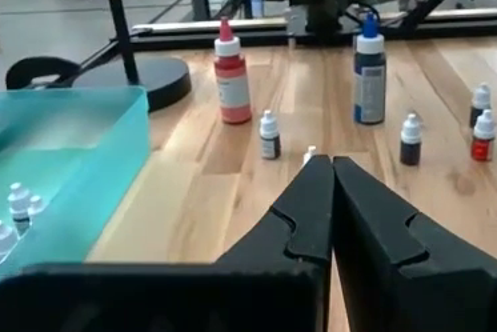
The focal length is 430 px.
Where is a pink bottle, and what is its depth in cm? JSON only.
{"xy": [231, 66], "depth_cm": 47.0}
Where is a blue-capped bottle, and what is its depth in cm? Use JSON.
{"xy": [369, 58], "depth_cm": 44.7}
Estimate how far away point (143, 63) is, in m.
0.634
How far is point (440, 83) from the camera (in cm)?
56.9
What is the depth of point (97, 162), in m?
0.337
